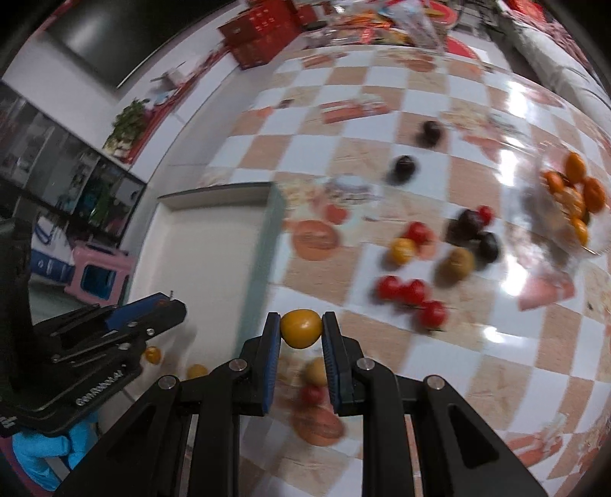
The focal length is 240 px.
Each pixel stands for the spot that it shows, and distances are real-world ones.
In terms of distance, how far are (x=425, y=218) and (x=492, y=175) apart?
0.340 feet

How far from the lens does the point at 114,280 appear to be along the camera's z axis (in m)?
1.059

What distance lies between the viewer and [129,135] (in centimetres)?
120.3

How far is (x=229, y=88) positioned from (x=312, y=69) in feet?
5.707

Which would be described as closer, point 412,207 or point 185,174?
point 412,207

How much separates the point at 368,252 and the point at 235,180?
199 millimetres

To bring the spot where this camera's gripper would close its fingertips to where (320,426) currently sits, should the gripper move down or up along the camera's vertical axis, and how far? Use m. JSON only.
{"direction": "down", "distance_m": 0.108}

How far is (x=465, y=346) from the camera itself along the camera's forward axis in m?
0.148

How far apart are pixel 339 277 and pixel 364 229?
0.050m

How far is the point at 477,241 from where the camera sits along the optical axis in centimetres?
16.1

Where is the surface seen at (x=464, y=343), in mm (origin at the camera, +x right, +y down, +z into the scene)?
(134, 67, 149)

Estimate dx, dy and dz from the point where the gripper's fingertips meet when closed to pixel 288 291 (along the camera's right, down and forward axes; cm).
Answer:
(-1.2, -0.9, 9.0)

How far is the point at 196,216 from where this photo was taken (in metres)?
0.294

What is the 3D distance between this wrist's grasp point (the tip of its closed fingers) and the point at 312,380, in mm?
70

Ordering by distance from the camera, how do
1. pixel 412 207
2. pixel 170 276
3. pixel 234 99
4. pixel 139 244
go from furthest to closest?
pixel 234 99
pixel 139 244
pixel 170 276
pixel 412 207

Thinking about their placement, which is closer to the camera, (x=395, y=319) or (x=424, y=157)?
(x=395, y=319)

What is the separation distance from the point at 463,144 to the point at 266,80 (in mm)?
1769

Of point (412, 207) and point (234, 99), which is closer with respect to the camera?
point (412, 207)

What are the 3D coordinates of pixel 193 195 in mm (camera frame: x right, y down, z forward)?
(-140, -86, 278)

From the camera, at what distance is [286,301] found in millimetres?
217

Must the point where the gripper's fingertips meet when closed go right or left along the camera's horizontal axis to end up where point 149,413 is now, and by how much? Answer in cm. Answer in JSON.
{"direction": "left", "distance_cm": 4.6}

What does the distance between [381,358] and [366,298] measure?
2.06 inches

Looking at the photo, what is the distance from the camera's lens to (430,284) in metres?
0.175

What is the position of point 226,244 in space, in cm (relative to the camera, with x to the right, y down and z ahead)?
(-8.3, -2.0, 25.9)

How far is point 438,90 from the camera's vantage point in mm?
224

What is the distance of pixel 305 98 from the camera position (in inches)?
11.85

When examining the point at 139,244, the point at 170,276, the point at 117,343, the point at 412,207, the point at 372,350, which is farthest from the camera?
the point at 139,244
